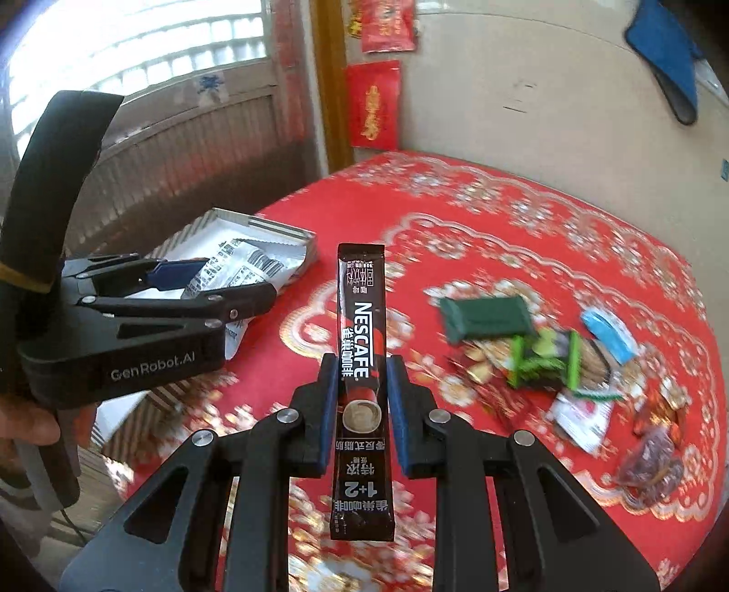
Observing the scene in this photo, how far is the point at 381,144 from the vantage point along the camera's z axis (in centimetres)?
68.3

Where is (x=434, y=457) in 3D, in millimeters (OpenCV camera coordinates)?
(19, 42, 63)

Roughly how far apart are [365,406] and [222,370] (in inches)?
7.27

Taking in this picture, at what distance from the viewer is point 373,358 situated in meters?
0.119

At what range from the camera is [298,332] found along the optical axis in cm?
26.1

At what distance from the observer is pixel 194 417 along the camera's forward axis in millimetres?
198

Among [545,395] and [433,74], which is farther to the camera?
[433,74]

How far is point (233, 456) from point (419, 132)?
758mm

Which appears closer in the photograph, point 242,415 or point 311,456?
point 311,456

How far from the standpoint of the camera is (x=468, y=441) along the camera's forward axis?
2.47 inches

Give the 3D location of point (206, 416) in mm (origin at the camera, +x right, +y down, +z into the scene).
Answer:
(-133, 102, 200)

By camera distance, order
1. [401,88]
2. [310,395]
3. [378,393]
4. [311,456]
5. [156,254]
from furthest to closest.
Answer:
[401,88] → [156,254] → [378,393] → [310,395] → [311,456]

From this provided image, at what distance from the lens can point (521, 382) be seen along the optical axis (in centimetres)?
19.5

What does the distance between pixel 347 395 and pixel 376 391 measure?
12mm

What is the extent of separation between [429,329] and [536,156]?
20.81 inches

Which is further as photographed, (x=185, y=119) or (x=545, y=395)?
(x=185, y=119)

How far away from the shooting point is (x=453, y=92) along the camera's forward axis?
19.82 inches

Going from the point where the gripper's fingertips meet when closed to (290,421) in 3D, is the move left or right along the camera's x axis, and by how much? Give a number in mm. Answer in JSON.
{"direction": "left", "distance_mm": 21}

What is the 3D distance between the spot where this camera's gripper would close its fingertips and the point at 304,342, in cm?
13.4

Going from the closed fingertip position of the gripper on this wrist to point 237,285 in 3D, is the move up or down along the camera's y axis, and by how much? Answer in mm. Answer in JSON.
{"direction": "up", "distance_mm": 44}

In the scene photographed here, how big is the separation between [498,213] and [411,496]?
0.414 m

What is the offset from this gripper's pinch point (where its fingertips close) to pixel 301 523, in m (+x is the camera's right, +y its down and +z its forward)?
(-0.042, 0.117, 0.012)

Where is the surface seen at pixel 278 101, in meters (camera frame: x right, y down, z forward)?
(-0.212, -0.501, 0.567)

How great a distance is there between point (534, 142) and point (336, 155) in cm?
54.9

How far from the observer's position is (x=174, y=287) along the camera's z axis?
0.523 feet

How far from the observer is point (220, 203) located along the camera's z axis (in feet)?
1.932

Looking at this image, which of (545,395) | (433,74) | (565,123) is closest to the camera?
(545,395)
